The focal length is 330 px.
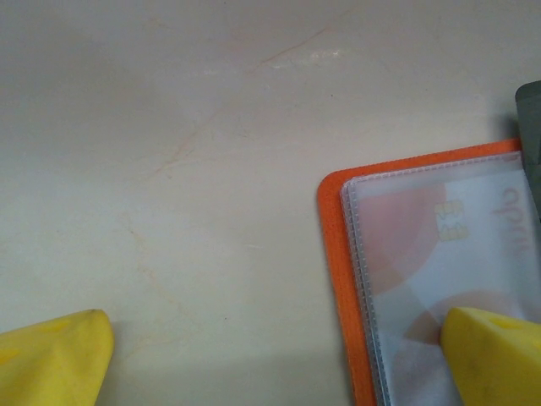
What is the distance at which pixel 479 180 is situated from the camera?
0.103m

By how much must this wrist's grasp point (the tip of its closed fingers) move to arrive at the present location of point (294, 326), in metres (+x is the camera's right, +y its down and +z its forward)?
(0.006, 0.002, 0.006)

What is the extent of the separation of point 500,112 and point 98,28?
13.1 centimetres

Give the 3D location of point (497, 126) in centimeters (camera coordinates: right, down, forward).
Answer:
(7.1, -2.4, 10.4)

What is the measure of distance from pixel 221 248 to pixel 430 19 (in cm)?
9.9

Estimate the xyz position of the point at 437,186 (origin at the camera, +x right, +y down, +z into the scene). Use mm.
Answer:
(52, -5, 102)

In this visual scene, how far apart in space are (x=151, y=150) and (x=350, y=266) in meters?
0.071

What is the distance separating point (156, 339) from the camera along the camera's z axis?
99 millimetres

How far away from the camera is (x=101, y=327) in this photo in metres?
0.090

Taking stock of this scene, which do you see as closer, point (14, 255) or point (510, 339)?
point (510, 339)

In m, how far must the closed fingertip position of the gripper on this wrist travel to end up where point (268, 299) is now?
0.009

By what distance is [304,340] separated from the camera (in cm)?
9.9

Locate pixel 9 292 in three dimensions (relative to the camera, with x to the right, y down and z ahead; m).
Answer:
(-0.080, 0.027, 0.100)

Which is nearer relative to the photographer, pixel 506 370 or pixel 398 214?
pixel 506 370

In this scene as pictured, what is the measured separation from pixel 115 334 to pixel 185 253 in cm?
3.2

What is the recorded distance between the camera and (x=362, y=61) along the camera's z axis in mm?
105

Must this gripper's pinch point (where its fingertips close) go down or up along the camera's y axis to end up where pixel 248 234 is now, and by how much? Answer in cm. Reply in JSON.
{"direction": "up", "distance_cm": 2.5}

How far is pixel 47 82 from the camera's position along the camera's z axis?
105mm

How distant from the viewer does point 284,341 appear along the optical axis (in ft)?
0.325

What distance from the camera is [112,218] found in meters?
0.102

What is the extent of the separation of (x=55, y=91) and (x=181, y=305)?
0.258ft

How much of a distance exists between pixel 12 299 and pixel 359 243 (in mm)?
107

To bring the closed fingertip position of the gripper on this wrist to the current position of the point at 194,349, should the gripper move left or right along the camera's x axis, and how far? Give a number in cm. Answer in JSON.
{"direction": "left", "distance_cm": 2.4}

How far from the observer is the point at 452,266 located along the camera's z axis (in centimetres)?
10.0

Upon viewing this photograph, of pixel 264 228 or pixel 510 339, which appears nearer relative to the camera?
pixel 510 339
